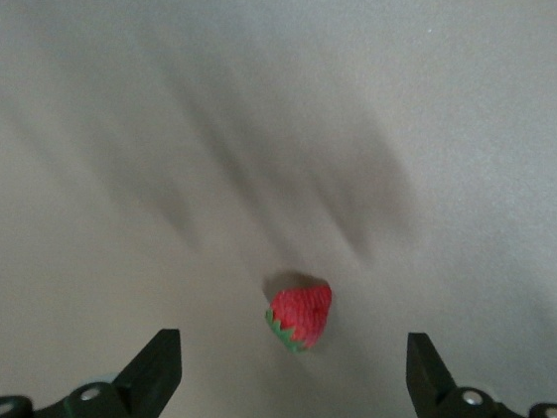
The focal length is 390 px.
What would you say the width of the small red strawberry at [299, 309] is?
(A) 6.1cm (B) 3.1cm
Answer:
(B)
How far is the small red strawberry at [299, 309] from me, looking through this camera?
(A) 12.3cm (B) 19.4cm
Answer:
(B)
